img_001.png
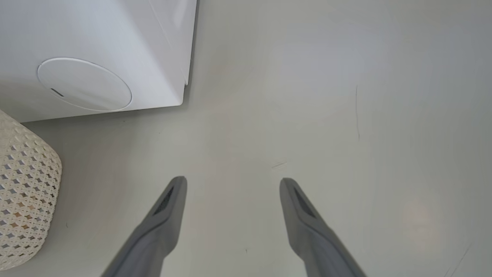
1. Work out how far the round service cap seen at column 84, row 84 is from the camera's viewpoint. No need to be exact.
0.28 m
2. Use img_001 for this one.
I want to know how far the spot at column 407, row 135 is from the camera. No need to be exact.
0.30 m
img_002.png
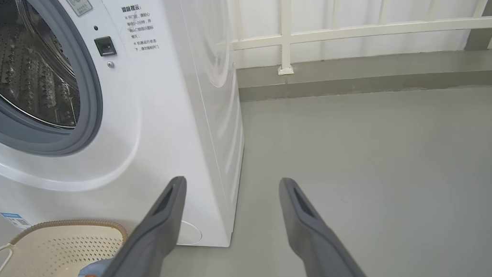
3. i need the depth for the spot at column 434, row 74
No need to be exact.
0.93 m
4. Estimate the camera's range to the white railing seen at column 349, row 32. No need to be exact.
0.98 m
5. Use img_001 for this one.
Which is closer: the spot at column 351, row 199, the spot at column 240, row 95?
the spot at column 351, row 199
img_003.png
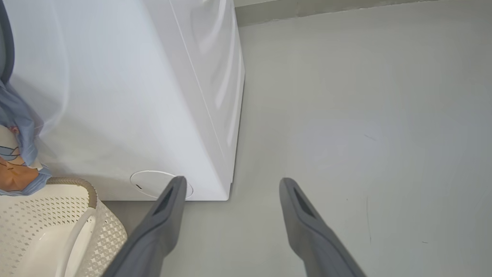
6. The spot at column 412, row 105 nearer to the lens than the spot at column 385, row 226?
no
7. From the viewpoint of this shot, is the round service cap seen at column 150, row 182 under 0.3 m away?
no
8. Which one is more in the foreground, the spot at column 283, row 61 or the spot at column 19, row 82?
the spot at column 19, row 82
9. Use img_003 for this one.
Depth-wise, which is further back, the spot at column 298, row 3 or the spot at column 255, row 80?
the spot at column 298, row 3
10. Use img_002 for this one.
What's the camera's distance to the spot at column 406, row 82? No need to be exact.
0.96 m
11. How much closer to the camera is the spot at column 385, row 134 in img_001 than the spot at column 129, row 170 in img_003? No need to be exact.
0.05 m
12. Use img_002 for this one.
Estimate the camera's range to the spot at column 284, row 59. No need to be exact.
1.04 m
